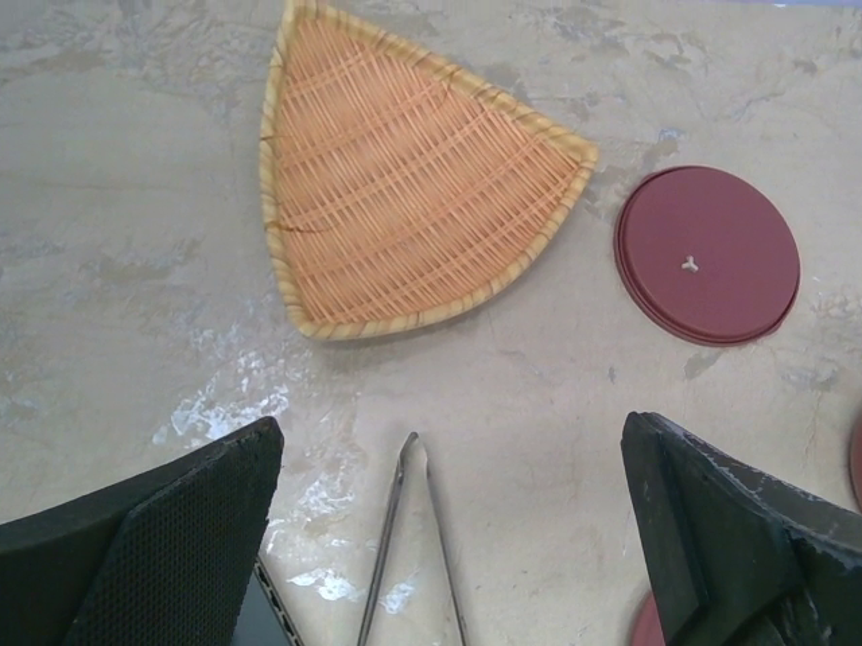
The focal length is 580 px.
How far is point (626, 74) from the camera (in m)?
0.478
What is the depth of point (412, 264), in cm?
38.9
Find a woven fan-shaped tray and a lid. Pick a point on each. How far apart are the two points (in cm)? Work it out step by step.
Woven fan-shaped tray: pixel (426, 178), depth ≈ 41.5 cm
Lid: pixel (707, 259), depth ≈ 42.2 cm
Difference in the image plane ≈ 21.2 cm
Depth difference = 42.2 − 41.5 = 0.7 cm
Straight-line distance = √(difference in the image plane² + depth difference²) = √(21.2² + 0.7²) = 21.2 cm
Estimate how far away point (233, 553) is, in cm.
11.4
